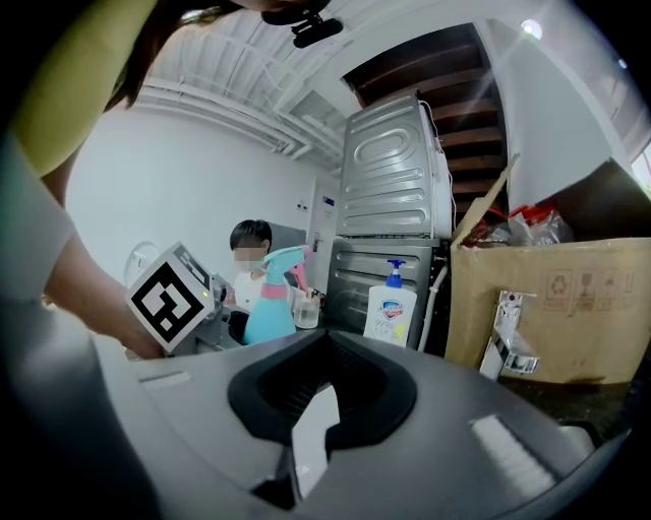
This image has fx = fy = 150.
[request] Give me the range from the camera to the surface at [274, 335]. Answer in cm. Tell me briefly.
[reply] Maybe 17 cm.
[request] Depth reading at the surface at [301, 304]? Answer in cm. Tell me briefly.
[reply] It's roughly 39 cm from the lens.
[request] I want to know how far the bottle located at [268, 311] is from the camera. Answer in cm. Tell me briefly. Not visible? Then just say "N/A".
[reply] Around 17 cm.
